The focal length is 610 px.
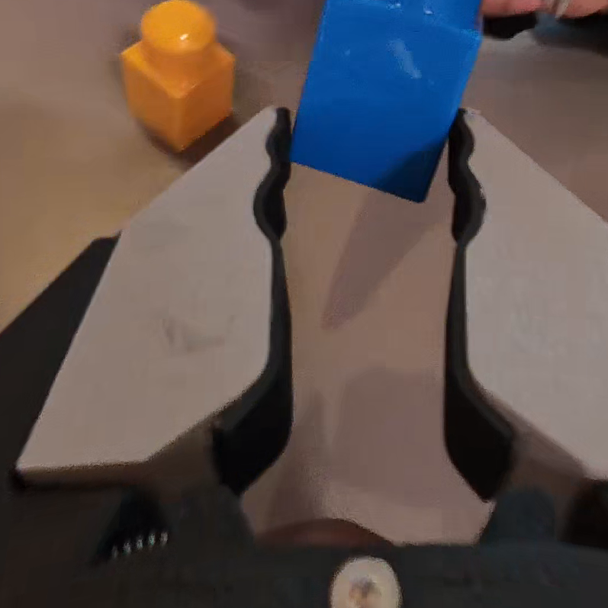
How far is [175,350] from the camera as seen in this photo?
81mm

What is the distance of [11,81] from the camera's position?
0.264 metres

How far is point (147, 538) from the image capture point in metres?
0.076

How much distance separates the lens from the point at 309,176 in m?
0.269

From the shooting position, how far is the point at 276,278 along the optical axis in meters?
0.089

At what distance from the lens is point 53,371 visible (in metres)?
0.080

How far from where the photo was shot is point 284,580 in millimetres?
58

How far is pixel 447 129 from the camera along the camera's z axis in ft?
0.385
